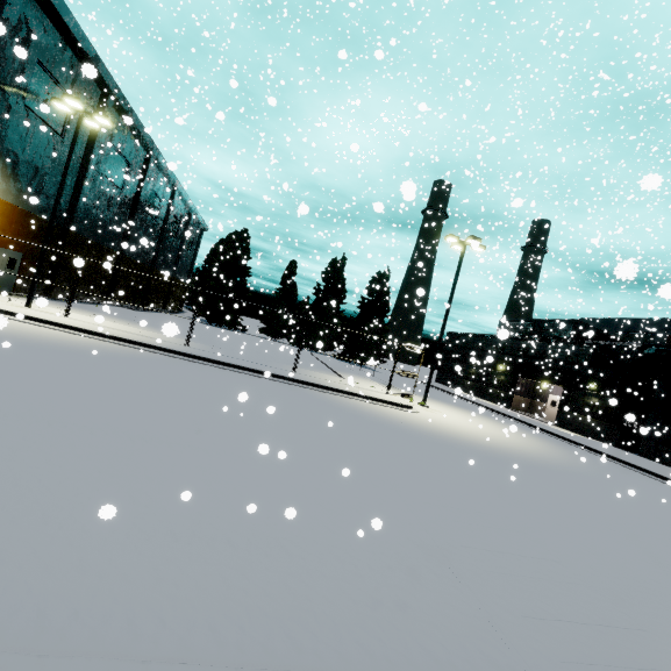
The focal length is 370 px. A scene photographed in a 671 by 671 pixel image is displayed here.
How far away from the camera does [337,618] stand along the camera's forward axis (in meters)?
3.59

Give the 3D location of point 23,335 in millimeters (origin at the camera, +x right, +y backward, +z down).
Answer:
(-10481, -12870, -1)

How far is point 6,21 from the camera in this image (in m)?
17.4

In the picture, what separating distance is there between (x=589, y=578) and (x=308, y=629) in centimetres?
492

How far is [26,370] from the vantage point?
354 inches

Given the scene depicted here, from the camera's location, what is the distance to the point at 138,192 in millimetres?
36624

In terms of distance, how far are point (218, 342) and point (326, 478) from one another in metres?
22.1

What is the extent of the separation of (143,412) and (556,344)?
36.3 meters

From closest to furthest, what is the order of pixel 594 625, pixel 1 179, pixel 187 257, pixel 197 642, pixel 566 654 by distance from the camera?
pixel 197 642
pixel 566 654
pixel 594 625
pixel 1 179
pixel 187 257

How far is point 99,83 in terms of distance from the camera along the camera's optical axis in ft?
84.2

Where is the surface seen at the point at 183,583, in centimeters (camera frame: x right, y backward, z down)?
(-142, -355, 232)

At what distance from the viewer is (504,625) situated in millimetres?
4090

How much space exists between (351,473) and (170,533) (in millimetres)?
4084

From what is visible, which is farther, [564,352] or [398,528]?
[564,352]

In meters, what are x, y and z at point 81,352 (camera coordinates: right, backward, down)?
(-8.31, -12.49, 0.57)

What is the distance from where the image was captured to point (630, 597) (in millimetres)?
5451

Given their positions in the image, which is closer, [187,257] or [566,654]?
[566,654]

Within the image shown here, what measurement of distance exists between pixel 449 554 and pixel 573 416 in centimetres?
3129

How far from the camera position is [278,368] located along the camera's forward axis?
66.2ft

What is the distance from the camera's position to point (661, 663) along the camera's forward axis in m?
4.09

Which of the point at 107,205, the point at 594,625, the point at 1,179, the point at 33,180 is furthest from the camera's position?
the point at 107,205

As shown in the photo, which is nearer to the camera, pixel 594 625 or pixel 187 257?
pixel 594 625

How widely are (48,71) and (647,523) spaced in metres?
33.7
